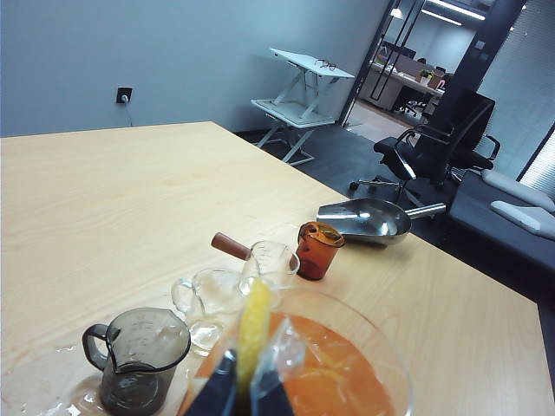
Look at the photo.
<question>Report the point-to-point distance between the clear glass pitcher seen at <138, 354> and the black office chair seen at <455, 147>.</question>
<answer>around 310.8 cm</answer>
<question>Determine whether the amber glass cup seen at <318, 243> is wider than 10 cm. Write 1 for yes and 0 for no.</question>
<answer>0</answer>
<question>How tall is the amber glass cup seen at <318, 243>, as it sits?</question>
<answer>around 5.9 cm</answer>
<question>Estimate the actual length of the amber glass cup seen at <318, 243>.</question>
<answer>around 8.0 cm</answer>
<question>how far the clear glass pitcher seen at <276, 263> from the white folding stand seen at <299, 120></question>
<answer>around 257.7 cm</answer>
